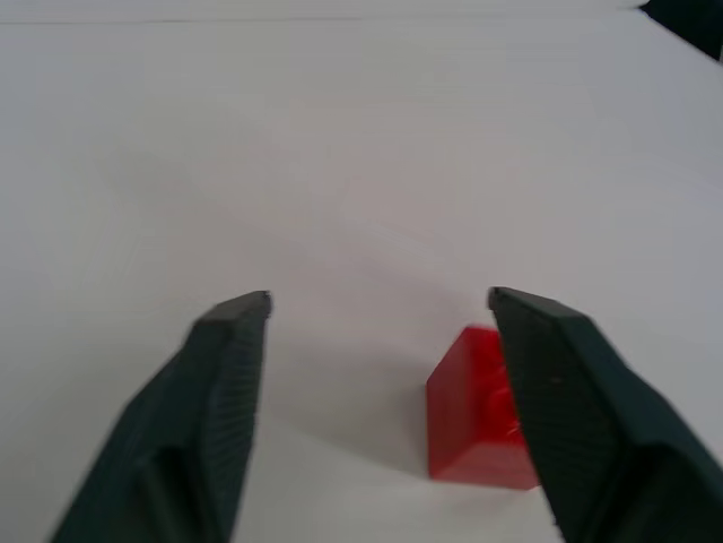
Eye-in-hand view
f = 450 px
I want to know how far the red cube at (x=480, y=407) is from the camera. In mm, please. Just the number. 97
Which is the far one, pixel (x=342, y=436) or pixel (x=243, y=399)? pixel (x=342, y=436)
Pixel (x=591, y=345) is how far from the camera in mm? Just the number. 69
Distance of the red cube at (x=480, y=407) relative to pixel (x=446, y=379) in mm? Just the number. 22
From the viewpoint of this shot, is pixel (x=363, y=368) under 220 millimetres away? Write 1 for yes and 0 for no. 1
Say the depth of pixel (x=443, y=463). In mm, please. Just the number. 111
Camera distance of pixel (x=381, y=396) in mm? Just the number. 130
